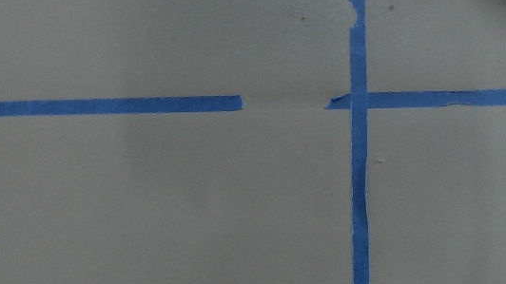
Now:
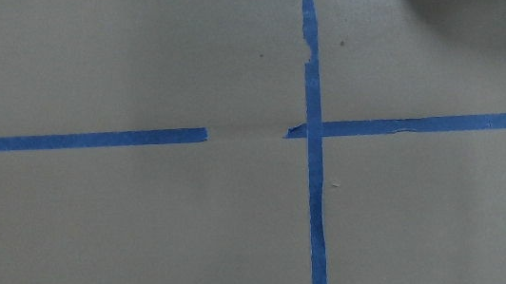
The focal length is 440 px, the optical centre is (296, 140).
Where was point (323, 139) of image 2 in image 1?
[369, 111]
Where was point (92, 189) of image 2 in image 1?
[117, 159]
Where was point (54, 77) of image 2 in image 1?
[77, 37]
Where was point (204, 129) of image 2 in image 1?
[238, 97]
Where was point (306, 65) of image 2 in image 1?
[352, 30]
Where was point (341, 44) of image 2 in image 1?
[391, 8]
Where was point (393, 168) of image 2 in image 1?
[443, 144]
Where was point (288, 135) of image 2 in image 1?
[330, 106]
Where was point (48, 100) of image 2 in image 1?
[69, 61]
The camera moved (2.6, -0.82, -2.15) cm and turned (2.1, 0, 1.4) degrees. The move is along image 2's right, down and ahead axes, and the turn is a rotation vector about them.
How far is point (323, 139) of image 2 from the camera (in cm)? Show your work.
Same point in image 1: (369, 111)
Lens distortion: small
With the camera's turn undone = (369, 111) rotated by (-2.1, 0, -1.4) degrees = (368, 125)
Parallax in x = 368 - 323 = 45 px
Pixels from centre = 368 - 296 = 72 px
Depth = (focal length * move right - pixels from centre * move ahead) / parallax = (440 * 2.6 - 72 * (-2.15)) / 45 = (1144 - (-154.8)) / 45 = 1298.8 / 45 = 28.9 cm
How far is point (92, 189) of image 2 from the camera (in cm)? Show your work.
Same point in image 1: (117, 159)
Lens distortion: small
With the camera's turn undone = (117, 159) rotated by (-2.1, 0, -1.4) degrees = (117, 180)
Parallax in x = 117 - 92 = 25 px
Pixels from centre = 117 - 296 = -179 px
Depth = (focal length * move right - pixels from centre * move ahead) / parallax = (440 * 2.6 - (-179) * (-2.15)) / 25 = (1144 - 384.85) / 25 = 759.15 / 25 = 30.4 cm
